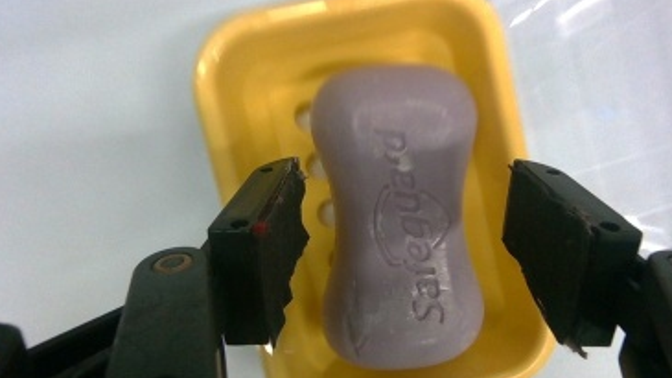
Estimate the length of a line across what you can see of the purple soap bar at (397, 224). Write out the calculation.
Physical span ≈ 8.2 cm
Edge pixels: (390, 68), (404, 368)
Apparent span = √((404 - 390)² + (368 - 68)²) = 300 px
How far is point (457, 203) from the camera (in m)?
0.096
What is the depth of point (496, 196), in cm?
13.2
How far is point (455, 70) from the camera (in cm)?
13.6
